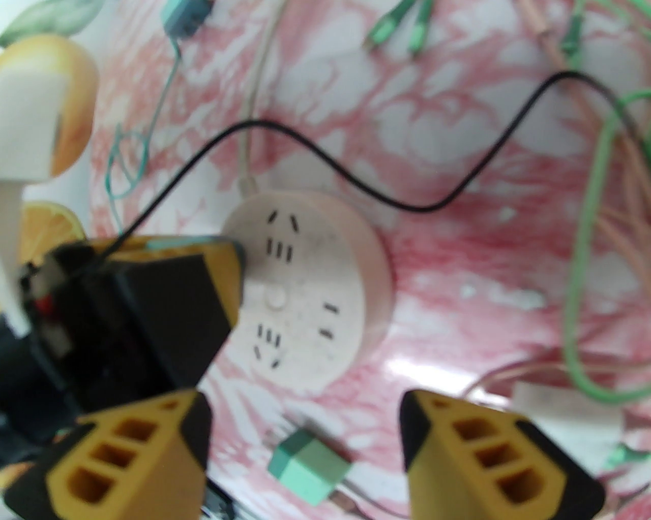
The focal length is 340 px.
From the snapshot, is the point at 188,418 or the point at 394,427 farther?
the point at 394,427

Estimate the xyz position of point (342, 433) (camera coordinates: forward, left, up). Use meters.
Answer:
(0.182, -0.023, -0.115)

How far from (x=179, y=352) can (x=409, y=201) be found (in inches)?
4.49

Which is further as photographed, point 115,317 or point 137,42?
point 137,42

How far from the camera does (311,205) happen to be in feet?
0.480

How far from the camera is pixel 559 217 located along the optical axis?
103 millimetres

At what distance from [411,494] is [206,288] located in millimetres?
101

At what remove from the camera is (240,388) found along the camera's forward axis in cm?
24.1

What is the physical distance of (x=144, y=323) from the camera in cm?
10.2

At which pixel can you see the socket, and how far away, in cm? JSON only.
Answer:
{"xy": [310, 285], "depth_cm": 14.9}

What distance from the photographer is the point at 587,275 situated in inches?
3.79

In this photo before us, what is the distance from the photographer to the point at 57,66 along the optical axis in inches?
15.65

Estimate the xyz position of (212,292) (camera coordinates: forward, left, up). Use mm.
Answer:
(126, 35, -18)

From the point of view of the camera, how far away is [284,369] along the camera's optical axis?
0.166 metres

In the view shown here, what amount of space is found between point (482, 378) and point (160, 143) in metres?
0.305

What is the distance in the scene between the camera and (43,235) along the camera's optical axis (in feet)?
1.465

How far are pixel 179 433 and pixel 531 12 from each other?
195mm

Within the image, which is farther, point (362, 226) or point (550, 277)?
point (362, 226)

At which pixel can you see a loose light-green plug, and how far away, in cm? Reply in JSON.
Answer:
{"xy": [307, 469], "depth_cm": 16.9}
